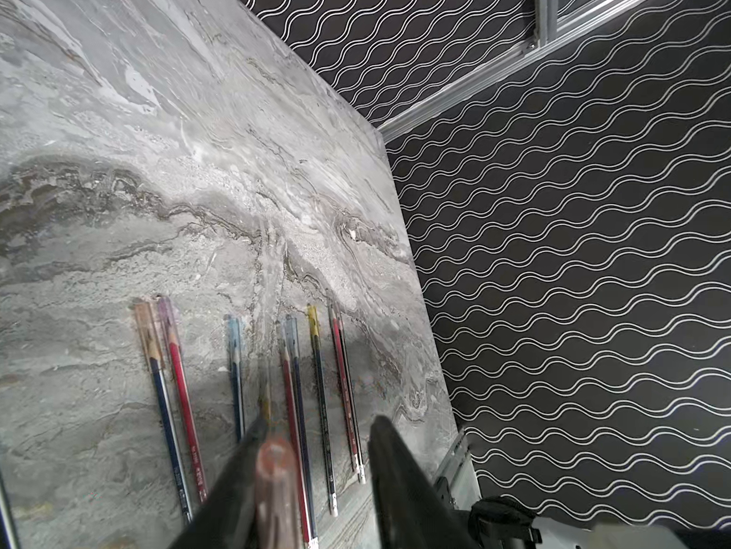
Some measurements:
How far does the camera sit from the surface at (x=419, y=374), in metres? 0.635 m
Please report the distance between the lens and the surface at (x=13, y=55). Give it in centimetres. 16.7 cm
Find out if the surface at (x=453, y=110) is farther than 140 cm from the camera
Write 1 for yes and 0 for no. 0
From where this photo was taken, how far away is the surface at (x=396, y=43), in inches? 24.6 in
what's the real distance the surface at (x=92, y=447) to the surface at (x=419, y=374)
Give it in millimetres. 539 mm
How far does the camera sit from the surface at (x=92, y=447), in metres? 0.168 m
